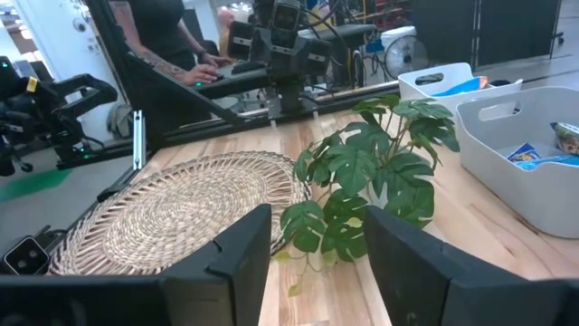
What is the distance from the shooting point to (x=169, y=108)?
75.1cm

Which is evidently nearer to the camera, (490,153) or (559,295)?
(559,295)

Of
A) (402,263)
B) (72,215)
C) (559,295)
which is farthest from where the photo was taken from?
(72,215)

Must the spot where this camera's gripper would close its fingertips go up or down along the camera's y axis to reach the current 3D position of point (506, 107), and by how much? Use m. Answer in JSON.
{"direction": "up", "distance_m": 0.099}

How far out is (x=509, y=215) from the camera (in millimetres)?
326

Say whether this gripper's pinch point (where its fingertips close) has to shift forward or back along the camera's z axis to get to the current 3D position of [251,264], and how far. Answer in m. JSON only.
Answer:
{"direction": "back", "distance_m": 0.035}

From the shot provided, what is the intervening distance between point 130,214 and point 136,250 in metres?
0.110

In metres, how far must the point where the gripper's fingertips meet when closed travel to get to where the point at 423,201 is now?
0.200

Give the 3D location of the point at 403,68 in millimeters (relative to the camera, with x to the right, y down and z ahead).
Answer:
(1400, -1180, 3591)

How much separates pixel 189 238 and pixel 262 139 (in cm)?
33.7

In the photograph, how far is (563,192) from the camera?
262 mm

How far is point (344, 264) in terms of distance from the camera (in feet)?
1.003

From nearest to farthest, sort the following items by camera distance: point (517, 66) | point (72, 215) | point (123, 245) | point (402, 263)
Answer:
point (402, 263), point (123, 245), point (72, 215), point (517, 66)

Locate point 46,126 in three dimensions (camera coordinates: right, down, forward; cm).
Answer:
(-60.1, -9.4, 71.4)

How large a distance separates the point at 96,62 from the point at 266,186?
4.321 metres

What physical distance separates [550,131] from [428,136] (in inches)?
10.30

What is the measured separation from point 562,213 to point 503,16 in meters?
4.042

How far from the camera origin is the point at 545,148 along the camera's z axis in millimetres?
410

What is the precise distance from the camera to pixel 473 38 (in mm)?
3366

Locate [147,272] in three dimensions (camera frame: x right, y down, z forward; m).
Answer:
(-0.170, 0.128, 0.346)

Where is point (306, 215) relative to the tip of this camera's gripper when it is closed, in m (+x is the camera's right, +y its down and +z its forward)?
(0.006, 0.035, 0.192)

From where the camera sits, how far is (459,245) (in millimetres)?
300

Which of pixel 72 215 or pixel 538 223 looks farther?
pixel 72 215

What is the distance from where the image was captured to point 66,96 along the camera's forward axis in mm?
743

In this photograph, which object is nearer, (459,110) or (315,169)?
(315,169)

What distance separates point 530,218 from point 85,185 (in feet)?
2.555

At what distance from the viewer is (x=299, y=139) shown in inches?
24.70
